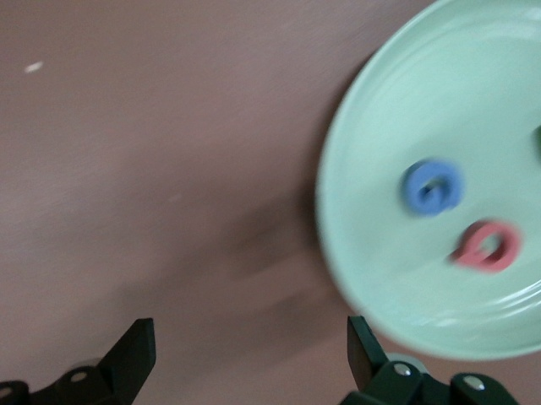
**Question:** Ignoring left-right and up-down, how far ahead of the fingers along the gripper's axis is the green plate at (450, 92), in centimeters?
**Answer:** Something like 2.3 centimeters.

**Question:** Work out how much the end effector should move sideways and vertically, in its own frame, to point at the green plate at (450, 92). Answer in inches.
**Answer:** It's 4.2 inches right and 4.6 inches up.

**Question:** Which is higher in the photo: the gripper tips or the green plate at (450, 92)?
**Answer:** The green plate at (450, 92) is higher in the photo.

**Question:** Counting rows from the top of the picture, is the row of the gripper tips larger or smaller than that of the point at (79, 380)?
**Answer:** The row number is smaller for the gripper tips.

